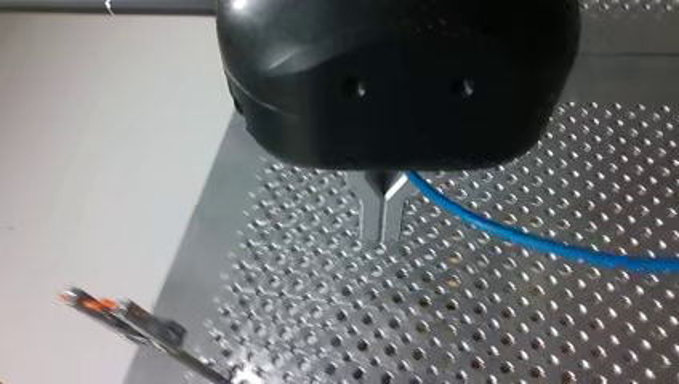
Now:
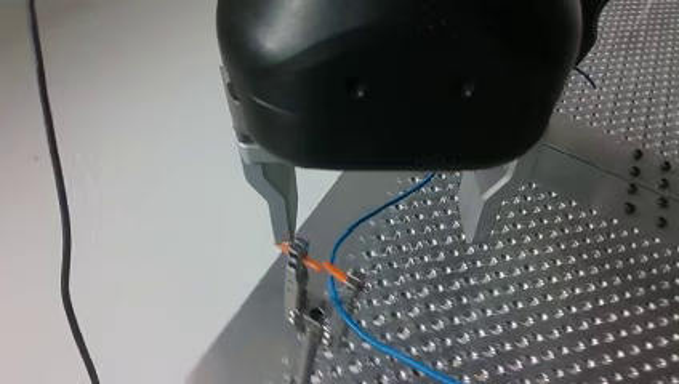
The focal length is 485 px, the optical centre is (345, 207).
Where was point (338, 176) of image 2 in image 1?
[213, 160]
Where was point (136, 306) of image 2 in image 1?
[67, 352]
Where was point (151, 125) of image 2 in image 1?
[33, 180]
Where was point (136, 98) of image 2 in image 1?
[13, 158]
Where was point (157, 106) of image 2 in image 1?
[34, 158]
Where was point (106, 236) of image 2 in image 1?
[24, 300]
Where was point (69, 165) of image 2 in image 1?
out of view
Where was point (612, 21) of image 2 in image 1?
out of view
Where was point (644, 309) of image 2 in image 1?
[518, 175]
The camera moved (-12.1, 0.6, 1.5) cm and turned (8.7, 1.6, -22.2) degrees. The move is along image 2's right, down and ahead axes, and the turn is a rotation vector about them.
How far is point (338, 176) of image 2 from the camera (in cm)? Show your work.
In image 1: (213, 160)
Lens distortion: small
Corrected for the turn = (213, 160) rotated by (-8.7, -1.6, 22.2) degrees = (214, 183)
Parallax in x = 214 − 338 = -124 px
Pixels from centre = 214 − 345 = -131 px
Depth = (focal length × move right − pixels from centre × move ahead) ÷ parallax = (485 × (-12.1) − (-131) × 1.5) ÷ (-124) = (-5868.5 − (-196.5)) ÷ (-124) = -5672 ÷ (-124) = 45.7 cm
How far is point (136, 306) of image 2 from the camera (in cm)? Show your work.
In image 1: (67, 352)
Lens distortion: small
Corrected for the turn = (67, 352) rotated by (-8.7, -1.6, 22.2) degrees = (-14, 309)
Parallax in x = -14 − 136 = -150 px
Pixels from centre = -14 − 345 = -359 px
Depth = (focal length × move right − pixels from centre × move ahead) ÷ parallax = (485 × (-12.1) − (-359) × 1.5) ÷ (-150) = (-5868.5 − (-538.5)) ÷ (-150) = -5330 ÷ (-150) = 35.5 cm
